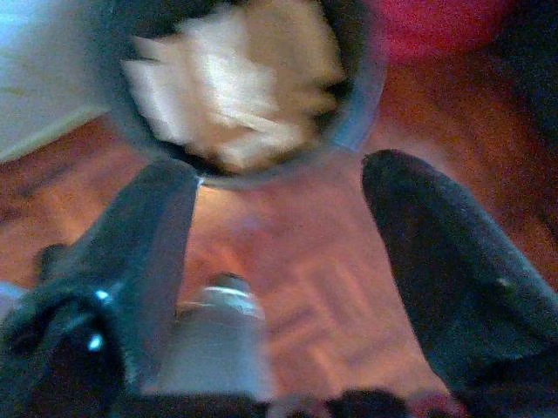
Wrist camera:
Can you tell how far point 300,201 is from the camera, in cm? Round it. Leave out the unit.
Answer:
64
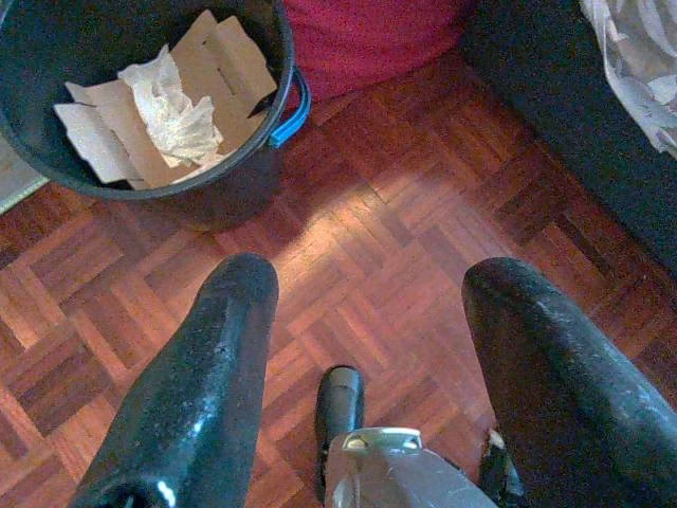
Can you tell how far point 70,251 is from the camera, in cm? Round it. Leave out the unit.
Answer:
67
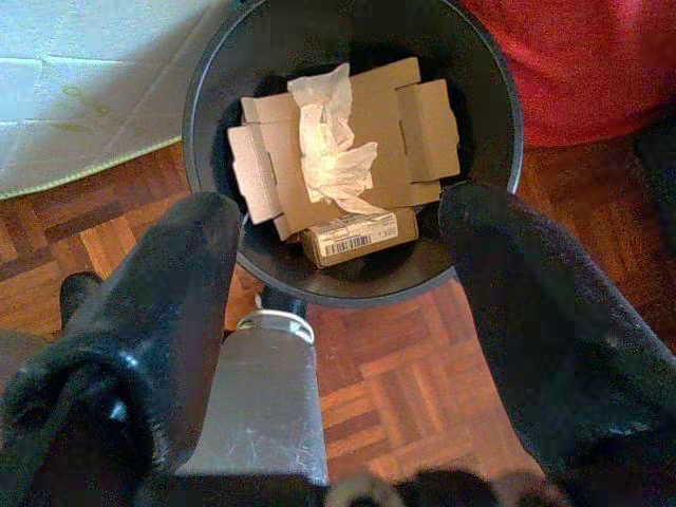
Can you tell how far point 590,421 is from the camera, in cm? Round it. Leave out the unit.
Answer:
6
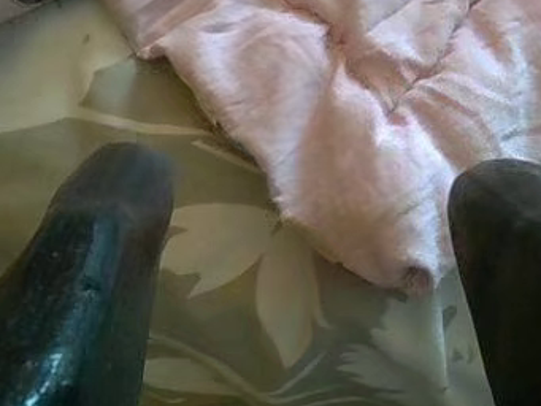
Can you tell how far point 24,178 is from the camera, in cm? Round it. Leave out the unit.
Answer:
22
